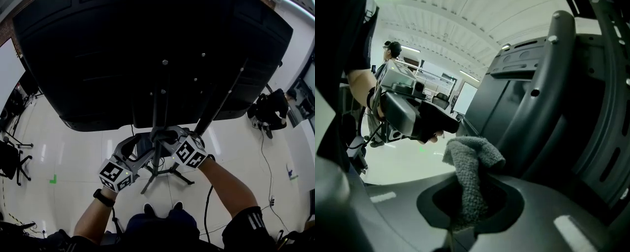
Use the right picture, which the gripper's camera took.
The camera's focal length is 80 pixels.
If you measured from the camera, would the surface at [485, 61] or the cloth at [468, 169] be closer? Going with the cloth at [468, 169].
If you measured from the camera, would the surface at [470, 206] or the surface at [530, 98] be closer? Going with the surface at [470, 206].
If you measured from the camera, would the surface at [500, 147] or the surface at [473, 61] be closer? Going with the surface at [500, 147].
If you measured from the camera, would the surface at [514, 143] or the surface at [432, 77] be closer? Going with the surface at [514, 143].
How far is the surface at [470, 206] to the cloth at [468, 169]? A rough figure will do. Roughly 4 cm.
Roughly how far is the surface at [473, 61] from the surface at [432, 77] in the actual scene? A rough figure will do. Estimated: 238 cm.
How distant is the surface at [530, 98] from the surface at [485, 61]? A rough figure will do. Looks like 360 cm.
